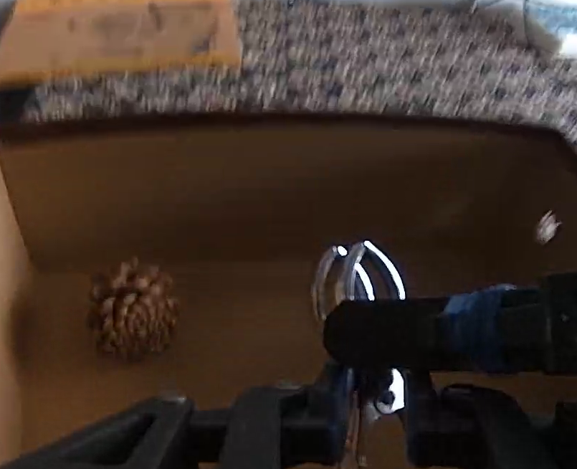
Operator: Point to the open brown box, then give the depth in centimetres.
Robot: (268, 193), 29.2 centimeters
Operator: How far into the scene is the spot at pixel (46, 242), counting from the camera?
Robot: 28.3 centimeters.
